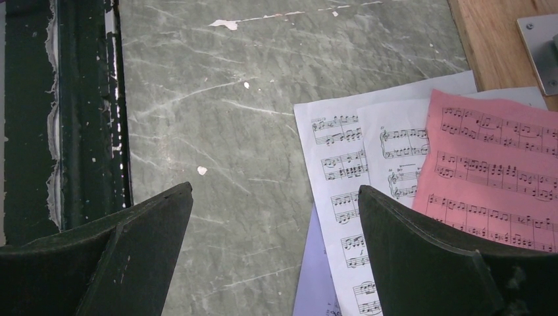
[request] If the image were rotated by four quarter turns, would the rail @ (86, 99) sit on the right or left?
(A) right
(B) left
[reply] B
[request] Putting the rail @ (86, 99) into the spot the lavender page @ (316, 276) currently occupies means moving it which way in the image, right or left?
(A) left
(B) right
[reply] B
